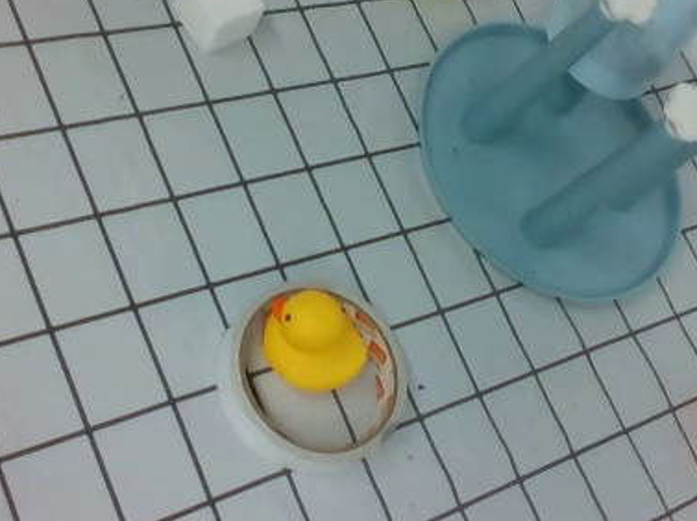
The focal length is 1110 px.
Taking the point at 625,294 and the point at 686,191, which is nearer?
the point at 625,294

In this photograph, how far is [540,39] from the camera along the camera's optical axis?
703 millimetres

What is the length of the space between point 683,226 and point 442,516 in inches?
10.79

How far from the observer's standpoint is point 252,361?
0.532 metres

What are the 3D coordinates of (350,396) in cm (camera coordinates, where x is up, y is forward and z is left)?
(-6.7, 54.9, -0.1)

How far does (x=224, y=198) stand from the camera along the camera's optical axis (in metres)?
0.566

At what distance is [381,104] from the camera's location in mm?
636

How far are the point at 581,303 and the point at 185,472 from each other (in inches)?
10.30

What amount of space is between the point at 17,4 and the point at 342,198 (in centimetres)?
19.1

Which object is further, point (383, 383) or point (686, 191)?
point (686, 191)

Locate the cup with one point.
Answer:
[651, 2]

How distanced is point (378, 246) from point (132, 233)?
133mm

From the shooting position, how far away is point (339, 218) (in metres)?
0.592

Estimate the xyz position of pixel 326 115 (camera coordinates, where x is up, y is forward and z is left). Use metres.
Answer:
(0.080, 0.616, 0.012)

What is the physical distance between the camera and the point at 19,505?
0.467 metres

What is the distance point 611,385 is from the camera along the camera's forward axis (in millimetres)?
634

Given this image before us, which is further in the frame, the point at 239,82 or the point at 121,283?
the point at 239,82

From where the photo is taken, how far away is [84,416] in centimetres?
49.3
